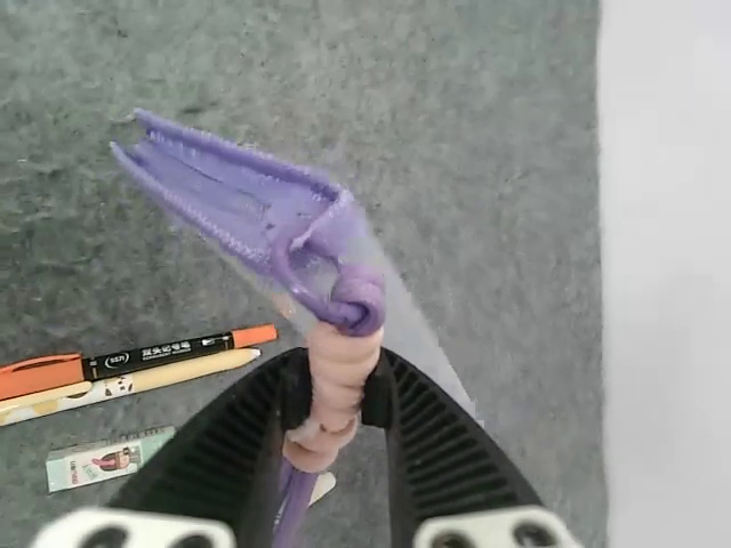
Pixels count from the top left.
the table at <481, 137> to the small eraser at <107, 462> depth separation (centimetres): 11.4
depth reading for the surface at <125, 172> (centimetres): 26.7
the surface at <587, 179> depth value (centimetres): 43.0
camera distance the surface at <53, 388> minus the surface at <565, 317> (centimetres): -17.9
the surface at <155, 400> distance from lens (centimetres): 28.2
